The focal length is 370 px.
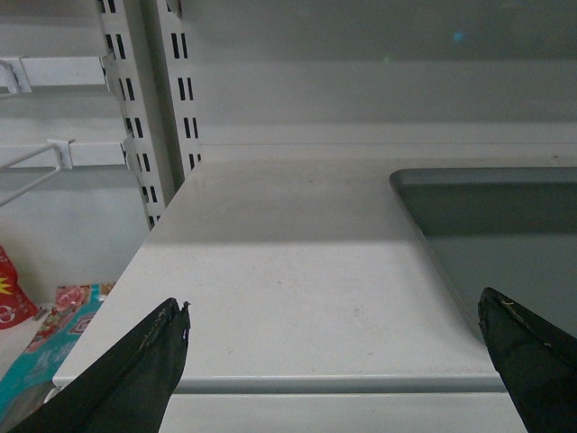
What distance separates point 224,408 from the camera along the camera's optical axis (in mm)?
204

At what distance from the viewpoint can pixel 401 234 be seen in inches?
13.35

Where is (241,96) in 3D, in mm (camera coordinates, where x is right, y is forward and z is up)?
(-68, 473, 167)

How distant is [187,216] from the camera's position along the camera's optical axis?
38.0cm

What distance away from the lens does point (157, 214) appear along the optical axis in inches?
21.83

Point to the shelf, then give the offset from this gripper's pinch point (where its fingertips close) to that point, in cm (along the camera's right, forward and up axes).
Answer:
(297,271), offset (-0.5, 19.3, -1.6)

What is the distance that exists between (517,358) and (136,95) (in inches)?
19.87

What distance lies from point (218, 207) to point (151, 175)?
18.4cm

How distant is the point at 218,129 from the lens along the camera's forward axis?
0.494 m

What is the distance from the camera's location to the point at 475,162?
495 millimetres

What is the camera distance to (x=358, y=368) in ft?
0.697

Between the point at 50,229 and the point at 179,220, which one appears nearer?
the point at 179,220

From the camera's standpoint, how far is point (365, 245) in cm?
32.4

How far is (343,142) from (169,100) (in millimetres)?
243

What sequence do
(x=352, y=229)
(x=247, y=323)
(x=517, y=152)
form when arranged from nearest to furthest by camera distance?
(x=247, y=323), (x=352, y=229), (x=517, y=152)

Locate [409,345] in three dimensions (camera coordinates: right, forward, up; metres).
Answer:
(0.073, 0.226, -0.076)

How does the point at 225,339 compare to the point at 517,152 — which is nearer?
the point at 225,339

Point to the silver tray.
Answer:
(505, 225)

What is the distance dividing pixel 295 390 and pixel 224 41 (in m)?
0.405
